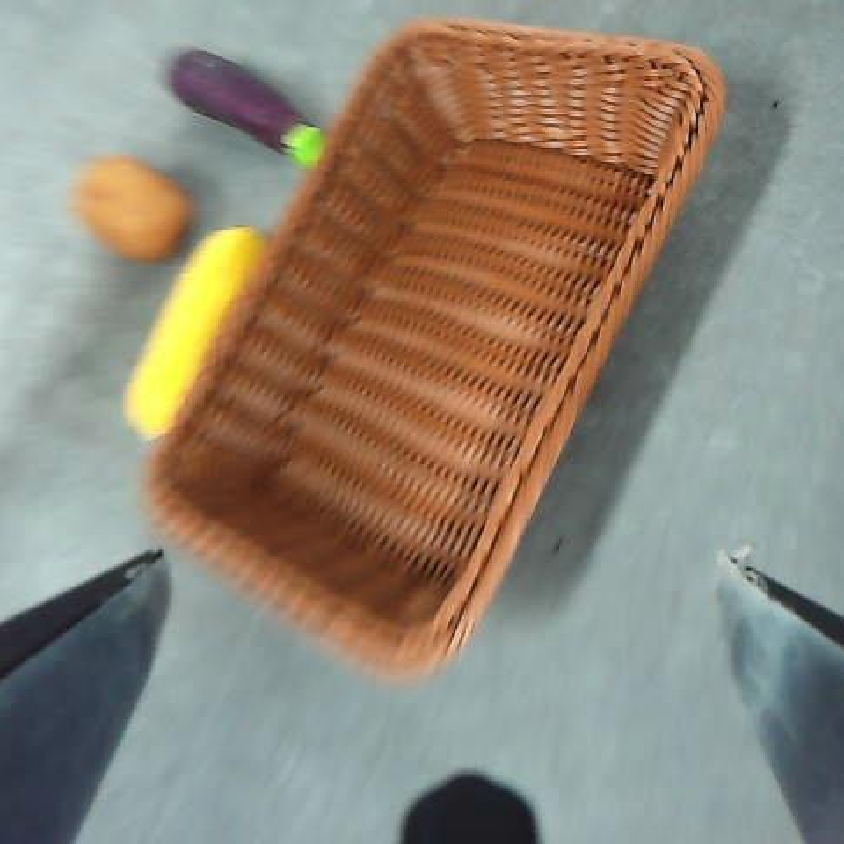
Q1. If the goal is to get the orange-brown potato nearer the photo's vertical midline, should I tap its right or left side?
Options: right | left
A1. left

Q2. Should the robot plan a narrower path for the brown wicker basket located at (447, 317) than for the orange-brown potato?
Options: yes | no
A2. no

Q3. Set down on a tray, which would leave more free space on it, the brown wicker basket located at (447, 317) or the orange-brown potato?
Options: the brown wicker basket | the orange-brown potato
A3. the orange-brown potato

